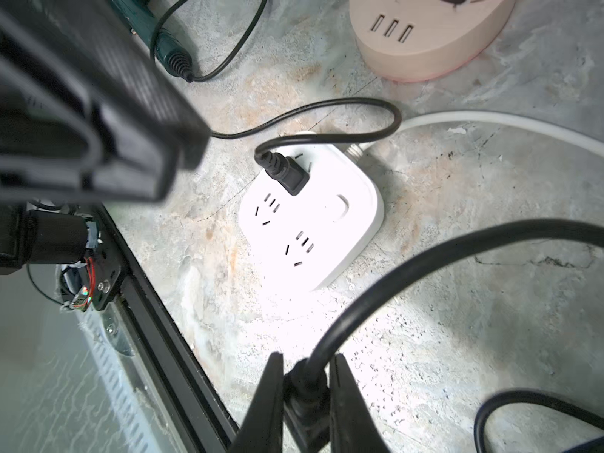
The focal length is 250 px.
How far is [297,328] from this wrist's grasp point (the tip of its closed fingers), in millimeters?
120

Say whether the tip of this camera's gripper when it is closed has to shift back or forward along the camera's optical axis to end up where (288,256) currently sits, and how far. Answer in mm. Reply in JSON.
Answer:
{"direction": "forward", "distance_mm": 94}

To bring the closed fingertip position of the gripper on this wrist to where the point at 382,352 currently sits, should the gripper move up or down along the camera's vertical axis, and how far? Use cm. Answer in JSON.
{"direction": "down", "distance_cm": 3.4}

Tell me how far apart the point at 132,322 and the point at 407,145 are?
347 mm

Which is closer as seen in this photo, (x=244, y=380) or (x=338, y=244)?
(x=338, y=244)

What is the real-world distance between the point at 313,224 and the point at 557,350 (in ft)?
0.51

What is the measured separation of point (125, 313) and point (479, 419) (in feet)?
1.18

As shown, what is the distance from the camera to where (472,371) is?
157 mm

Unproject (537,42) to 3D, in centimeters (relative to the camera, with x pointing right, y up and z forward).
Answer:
(15.2, 11.1, 16.2)

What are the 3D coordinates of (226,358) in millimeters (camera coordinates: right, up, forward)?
(-70, -115, 241)

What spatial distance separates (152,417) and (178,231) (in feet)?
0.59

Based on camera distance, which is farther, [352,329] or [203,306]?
[203,306]

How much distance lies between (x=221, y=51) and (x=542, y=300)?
36.3 cm

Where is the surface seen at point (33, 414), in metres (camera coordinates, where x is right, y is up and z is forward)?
(-0.397, -0.259, 0.383)

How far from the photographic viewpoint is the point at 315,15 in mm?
245

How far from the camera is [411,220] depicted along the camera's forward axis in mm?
183

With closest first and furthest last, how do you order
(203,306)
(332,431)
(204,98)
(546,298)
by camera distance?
(332,431) < (546,298) < (203,306) < (204,98)

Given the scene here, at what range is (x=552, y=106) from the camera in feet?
0.51

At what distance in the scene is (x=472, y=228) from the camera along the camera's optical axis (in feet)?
0.55

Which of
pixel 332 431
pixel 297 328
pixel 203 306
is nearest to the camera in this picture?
pixel 332 431

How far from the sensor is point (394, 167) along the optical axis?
19.3 cm

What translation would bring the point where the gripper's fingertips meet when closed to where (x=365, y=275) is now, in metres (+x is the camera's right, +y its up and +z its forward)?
(0.047, 0.016, 0.097)

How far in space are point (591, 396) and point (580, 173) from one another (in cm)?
11.3

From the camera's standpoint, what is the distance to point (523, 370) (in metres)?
0.15

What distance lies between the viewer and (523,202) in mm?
156

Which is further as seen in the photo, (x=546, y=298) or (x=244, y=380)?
(x=244, y=380)

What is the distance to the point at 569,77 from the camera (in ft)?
0.50
